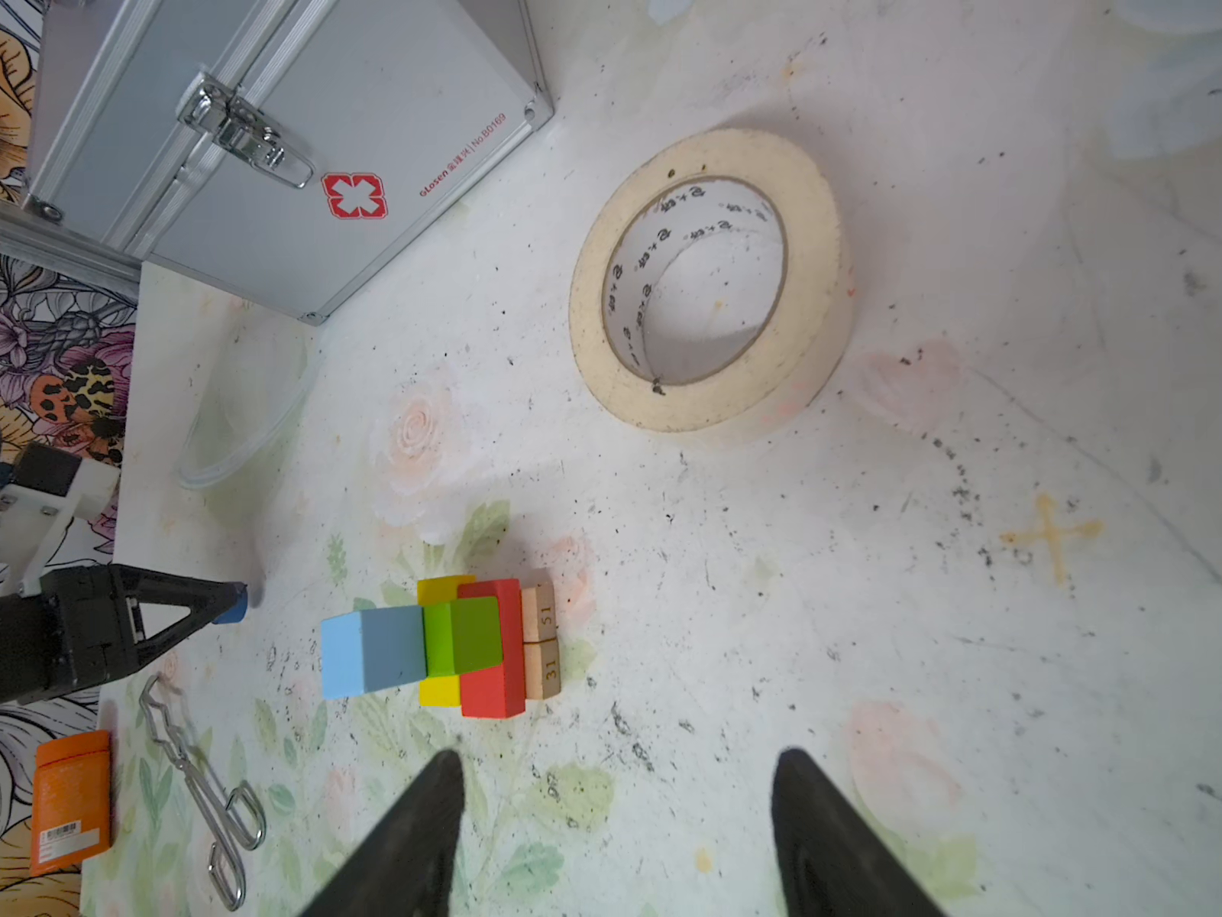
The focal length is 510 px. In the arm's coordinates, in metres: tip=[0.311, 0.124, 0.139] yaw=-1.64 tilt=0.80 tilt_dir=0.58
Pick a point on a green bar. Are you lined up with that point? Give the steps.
Green bar: at (466, 636)
Where the gripper would land if it went straight down: (789, 662)
Offset right in the image ≈ -0.125 m
Offset up in the image ≈ 0.008 m
Image right, in the arm's axes = (cos(yaw), sin(yaw)) = (cos(-1.64), sin(-1.64)) = (-0.069, -0.998)
Image up, in the arm's axes = (-sin(yaw), cos(yaw)) = (0.998, -0.069)
Move = offset right × image right + offset up × image up = -0.125 × (-0.069, -0.998) + 0.008 × (0.998, -0.069) = (0.017, 0.124) m
Goal = tip + move = (0.311, 0.124) + (0.017, 0.124) = (0.328, 0.248) m
Distance to move = √(0.017² + 0.124²) = 0.125 m
Lined up (within 0.02 m)? 0.125 ≥ 0.02, so no
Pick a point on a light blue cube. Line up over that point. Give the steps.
Light blue cube: at (374, 651)
Where the gripper would land if it went straight down: (789, 662)
Offset right in the image ≈ -0.141 m
Offset up in the image ≈ 0.005 m
Image right, in the arm's axes = (cos(yaw), sin(yaw)) = (cos(-1.64), sin(-1.64)) = (-0.069, -0.998)
Image up, in the arm's axes = (-sin(yaw), cos(yaw)) = (0.998, -0.069)
Move = offset right × image right + offset up × image up = -0.141 × (-0.069, -0.998) + 0.005 × (0.998, -0.069) = (0.015, 0.140) m
Goal = tip + move = (0.311, 0.124) + (0.015, 0.140) = (0.326, 0.264) m
Distance to move = √(0.015² + 0.140²) = 0.141 m
Lined up to begin with (within 0.02 m)? 0.141 ≥ 0.02, so no
